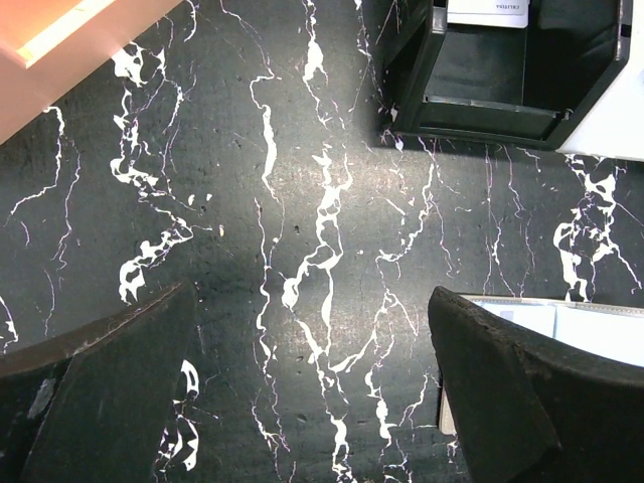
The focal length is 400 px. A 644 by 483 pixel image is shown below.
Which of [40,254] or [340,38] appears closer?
[40,254]

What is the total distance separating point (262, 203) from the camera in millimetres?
271

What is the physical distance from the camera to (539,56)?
278 millimetres

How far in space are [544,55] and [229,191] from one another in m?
0.240

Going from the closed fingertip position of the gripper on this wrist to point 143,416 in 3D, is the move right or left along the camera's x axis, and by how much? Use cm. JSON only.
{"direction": "left", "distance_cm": 4.5}

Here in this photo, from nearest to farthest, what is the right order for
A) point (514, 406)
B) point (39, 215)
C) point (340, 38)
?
point (514, 406) < point (39, 215) < point (340, 38)

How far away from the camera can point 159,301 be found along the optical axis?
12.0 cm

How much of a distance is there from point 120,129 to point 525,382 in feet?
0.874

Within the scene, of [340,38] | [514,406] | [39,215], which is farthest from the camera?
[340,38]

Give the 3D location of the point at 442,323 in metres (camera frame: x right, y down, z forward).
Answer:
(0.043, 0.027, 0.133)

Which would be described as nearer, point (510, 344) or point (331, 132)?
point (510, 344)

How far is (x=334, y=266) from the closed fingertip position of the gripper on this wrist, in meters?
0.131

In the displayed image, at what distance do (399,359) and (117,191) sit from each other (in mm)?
228

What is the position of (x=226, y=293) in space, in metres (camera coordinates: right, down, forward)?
(-0.060, 0.033, 0.270)

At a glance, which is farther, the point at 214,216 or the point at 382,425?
the point at 382,425

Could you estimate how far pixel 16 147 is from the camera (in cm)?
24.8

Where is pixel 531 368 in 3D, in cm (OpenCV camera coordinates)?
(4.4, 2.5, 7.8)

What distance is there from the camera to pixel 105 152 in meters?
0.256

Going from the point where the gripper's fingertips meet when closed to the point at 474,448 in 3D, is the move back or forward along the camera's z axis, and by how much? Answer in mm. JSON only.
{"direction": "back", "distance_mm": 43}

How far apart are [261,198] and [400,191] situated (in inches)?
3.94

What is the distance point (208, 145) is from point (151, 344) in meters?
0.182

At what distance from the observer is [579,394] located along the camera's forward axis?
0.064 meters

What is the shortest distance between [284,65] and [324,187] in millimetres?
88

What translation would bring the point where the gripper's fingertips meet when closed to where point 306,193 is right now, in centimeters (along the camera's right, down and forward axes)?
(-0.4, -5.4, 12.6)

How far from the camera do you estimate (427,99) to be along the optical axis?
0.237m

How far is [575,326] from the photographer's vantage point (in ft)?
0.955

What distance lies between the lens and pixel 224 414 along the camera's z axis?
10.70 inches
